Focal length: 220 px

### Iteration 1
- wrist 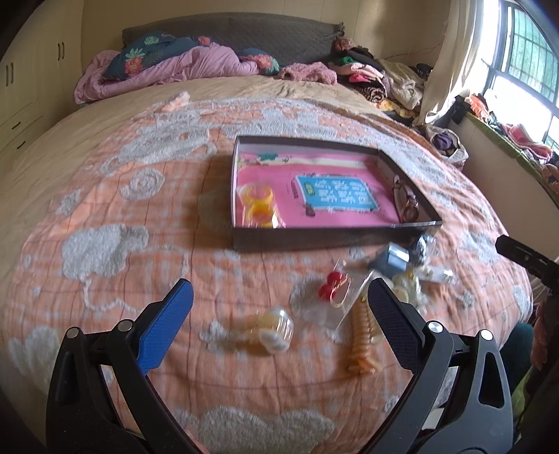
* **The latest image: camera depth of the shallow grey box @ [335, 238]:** 231 mm

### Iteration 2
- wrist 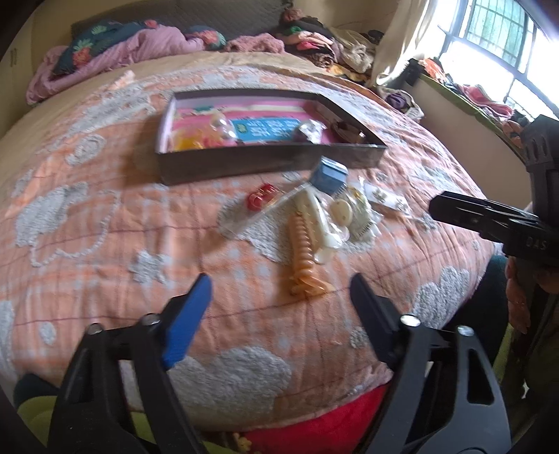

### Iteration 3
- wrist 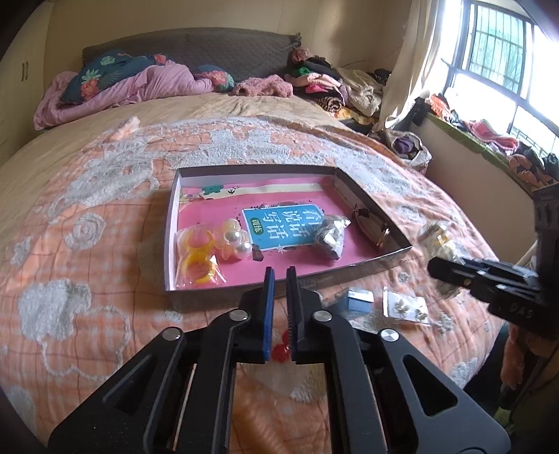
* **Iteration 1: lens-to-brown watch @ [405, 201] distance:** 308 mm
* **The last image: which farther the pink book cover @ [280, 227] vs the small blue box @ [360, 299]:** the pink book cover
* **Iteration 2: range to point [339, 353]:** 147 mm
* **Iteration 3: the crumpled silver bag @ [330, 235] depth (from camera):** 254 mm
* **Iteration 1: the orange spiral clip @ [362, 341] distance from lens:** 166 mm
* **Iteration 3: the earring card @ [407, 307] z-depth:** 215 mm
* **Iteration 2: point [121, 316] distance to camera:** 121 mm
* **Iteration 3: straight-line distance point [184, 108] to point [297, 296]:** 1022 mm
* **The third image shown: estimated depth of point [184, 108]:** 825 mm
